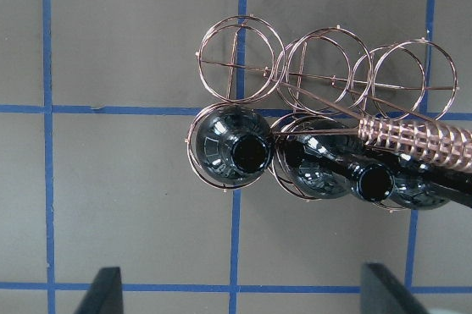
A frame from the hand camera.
Q1. From the tips of the fingers, how far is it to the bottle tops at (232, 149), in mm?
A1. 102 millimeters.

